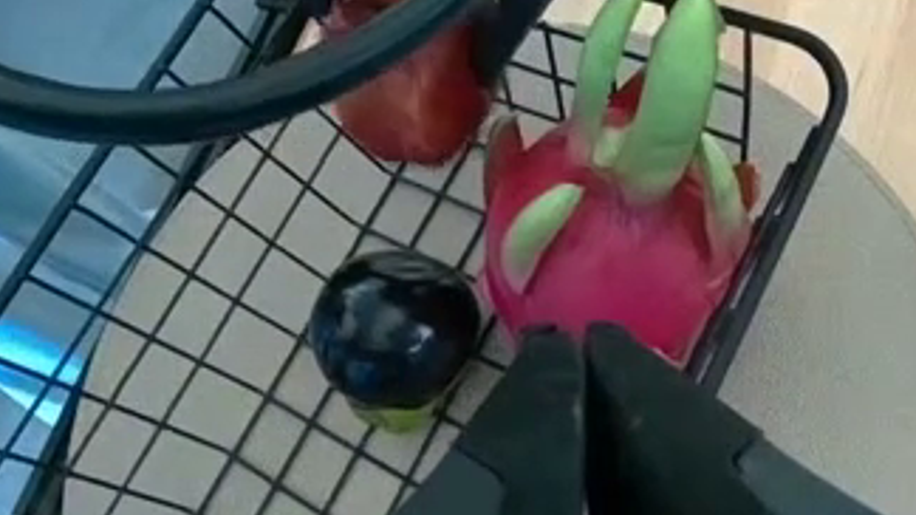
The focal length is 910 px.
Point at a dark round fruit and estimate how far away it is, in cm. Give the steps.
Location: (391, 323)
Edge pixels: (346, 397), (439, 262)
Span in the image = √((439 - 346)² + (397 - 262)²) = 164 px
Real span ≈ 6.1 cm
Distance = focal length × real span / span in the image = 910 × 6.1 / 164 = 33.8 cm
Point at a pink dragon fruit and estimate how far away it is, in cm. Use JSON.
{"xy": [617, 233], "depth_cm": 27.3}
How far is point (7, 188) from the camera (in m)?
0.996
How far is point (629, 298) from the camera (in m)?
0.284
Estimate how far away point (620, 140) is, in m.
0.249
